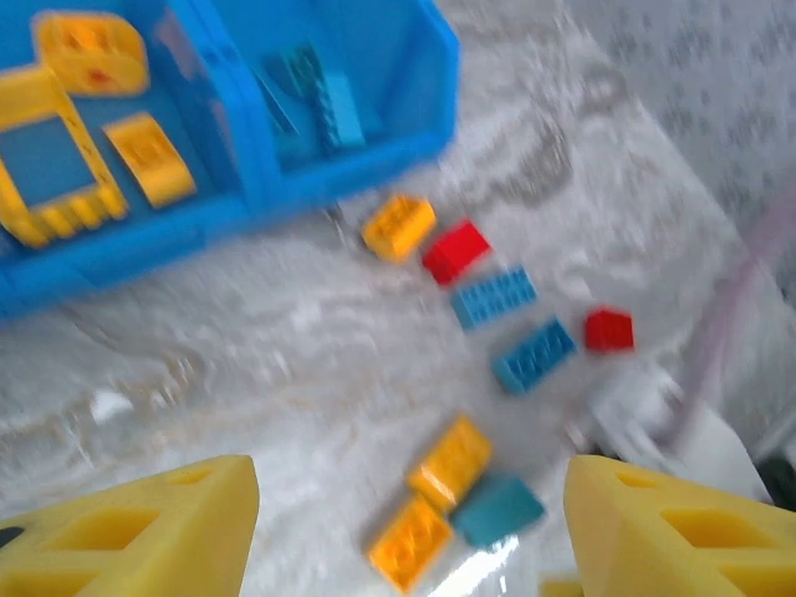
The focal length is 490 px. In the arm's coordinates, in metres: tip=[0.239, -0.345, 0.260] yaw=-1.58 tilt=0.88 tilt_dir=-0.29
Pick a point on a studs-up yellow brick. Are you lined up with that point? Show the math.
Studs-up yellow brick: at (457, 460)
Spot straight below the gripper: (290, 493)
Error right in the picture ≈ 0.107 m
Error up in the picture ≈ 0.021 m
Picture right, in the arm's axes = (cos(yaw), sin(yaw)) = (cos(-1.58), sin(-1.58)) = (-0.009, -1.000)
Picture up, in the arm's axes = (-sin(yaw), cos(yaw)) = (1.000, -0.009)
Move = error right × picture right + error up × picture up = 0.107 × (-0.009, -1.000) + 0.021 × (1.000, -0.009) = (0.020, -0.107) m
Target = tip + move = (0.239, -0.345) + (0.020, -0.107) = (0.259, -0.452) m
Length of the move = √(0.020² + (-0.107)²) = 0.109 m
Lined up (within 0.02 m)? 0.109 ≥ 0.02, so no
